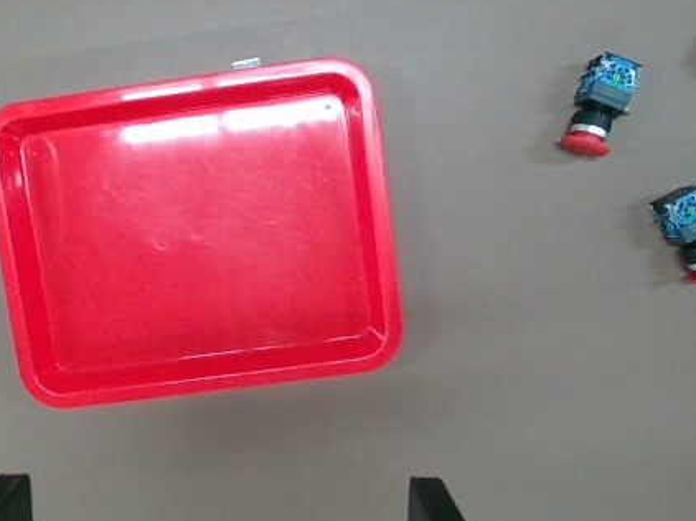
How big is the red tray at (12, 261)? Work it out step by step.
True span ~ 33.1 cm
Opposite edges: (0, 262), (389, 209)
Span in the image = sqrt((389 - 0)**2 + (262 - 209)**2) = 393 px
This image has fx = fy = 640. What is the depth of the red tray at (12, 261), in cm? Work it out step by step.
Distance = focal length * true span / span in the image = 640 * 33.1 / 393 = 53.9 cm
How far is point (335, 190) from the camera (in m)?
0.555
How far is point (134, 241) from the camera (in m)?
0.564
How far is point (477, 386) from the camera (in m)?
0.569
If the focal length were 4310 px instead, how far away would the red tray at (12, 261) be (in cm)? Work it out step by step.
Distance = focal length * true span / span in the image = 4310 * 33.1 / 393 = 363.0 cm
